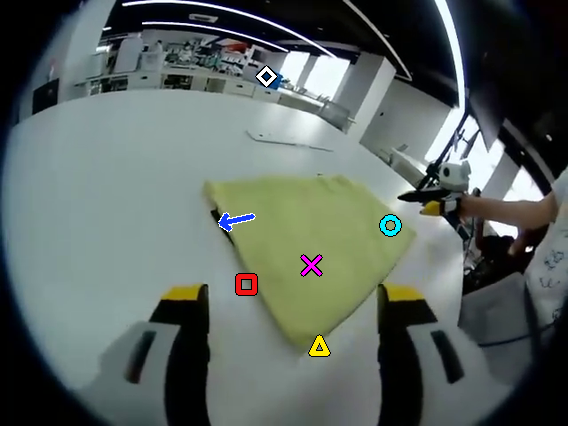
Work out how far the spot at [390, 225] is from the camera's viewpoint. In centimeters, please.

about 33.5 centimetres

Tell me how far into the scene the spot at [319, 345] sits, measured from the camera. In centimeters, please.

about 12.7 centimetres

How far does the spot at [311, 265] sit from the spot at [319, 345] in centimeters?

about 8.7 centimetres

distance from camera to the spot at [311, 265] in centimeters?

about 19.3 centimetres

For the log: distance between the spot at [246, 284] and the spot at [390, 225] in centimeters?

about 30.0 centimetres

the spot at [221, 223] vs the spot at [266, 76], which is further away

the spot at [266, 76]

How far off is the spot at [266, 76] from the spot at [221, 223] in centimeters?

about 276.7 centimetres

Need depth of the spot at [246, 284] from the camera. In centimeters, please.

about 15.2 centimetres

